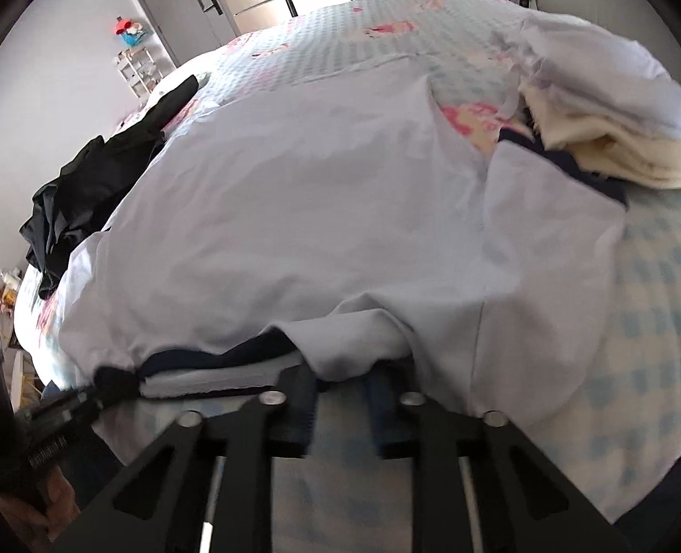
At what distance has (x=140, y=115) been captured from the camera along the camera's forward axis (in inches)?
30.78

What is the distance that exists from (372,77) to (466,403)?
0.397 meters

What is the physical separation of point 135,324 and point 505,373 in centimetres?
24.0

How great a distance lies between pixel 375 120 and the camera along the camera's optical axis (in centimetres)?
23.8

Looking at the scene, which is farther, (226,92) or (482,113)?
(226,92)

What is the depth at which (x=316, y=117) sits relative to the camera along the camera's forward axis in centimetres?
27.4

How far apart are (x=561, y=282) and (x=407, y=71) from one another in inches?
14.21

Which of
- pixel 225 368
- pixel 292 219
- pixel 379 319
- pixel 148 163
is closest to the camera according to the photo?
pixel 379 319

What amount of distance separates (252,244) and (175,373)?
0.336 ft

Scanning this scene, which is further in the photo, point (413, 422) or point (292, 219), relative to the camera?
point (292, 219)

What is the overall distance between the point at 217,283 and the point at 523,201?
205mm

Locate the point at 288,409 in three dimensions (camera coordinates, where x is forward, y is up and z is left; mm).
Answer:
(76, -40, 16)

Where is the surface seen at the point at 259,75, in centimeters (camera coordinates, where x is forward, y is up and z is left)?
(47.8, 45.4, 18.2)

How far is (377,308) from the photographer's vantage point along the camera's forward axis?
0.113m

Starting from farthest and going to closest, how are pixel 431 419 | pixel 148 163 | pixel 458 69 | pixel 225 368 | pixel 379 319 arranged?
pixel 148 163 → pixel 458 69 → pixel 225 368 → pixel 379 319 → pixel 431 419

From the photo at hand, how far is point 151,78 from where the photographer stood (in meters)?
1.575

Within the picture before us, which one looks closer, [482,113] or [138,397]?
[138,397]

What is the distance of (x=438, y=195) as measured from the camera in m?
0.170

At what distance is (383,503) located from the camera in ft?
0.311

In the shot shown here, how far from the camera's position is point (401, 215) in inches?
6.65

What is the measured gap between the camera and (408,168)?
191mm

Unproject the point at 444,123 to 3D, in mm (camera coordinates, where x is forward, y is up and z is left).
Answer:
(213, 142, -96)

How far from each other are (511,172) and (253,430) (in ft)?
0.652
